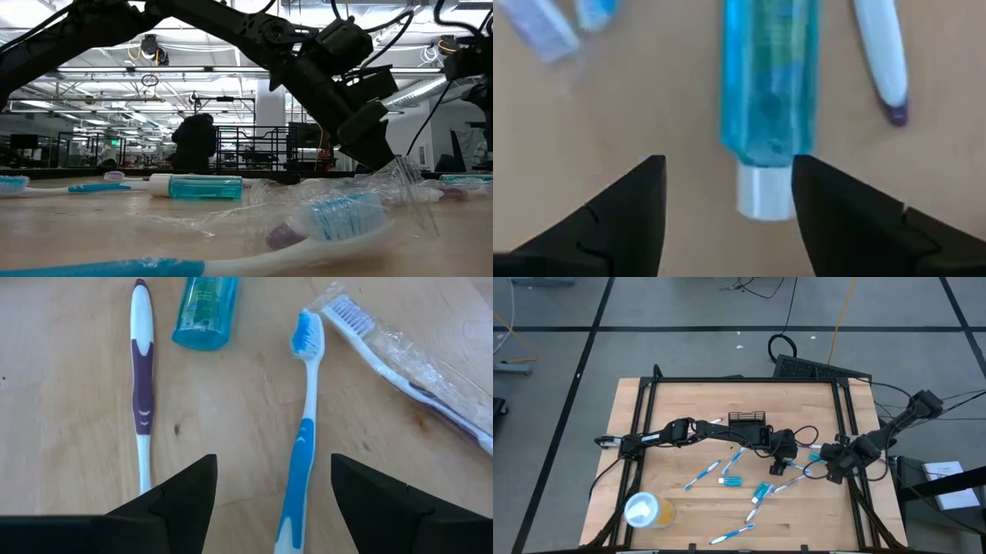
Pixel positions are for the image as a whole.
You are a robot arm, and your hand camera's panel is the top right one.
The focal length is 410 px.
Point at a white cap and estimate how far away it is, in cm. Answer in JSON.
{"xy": [765, 194], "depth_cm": 14.6}
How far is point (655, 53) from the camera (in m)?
0.160
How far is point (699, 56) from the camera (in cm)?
16.1
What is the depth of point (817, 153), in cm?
16.7
